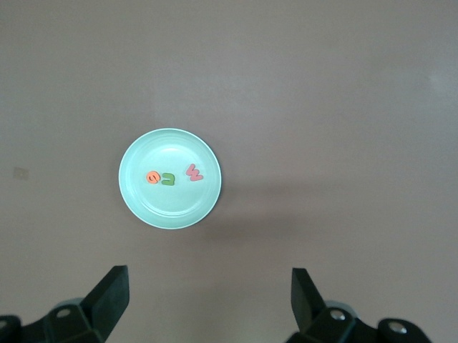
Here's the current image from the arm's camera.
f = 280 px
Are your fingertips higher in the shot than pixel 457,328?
yes
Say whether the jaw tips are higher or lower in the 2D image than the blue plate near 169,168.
lower
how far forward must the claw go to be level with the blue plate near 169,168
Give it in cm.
39.3 centimeters
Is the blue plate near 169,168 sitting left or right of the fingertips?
left
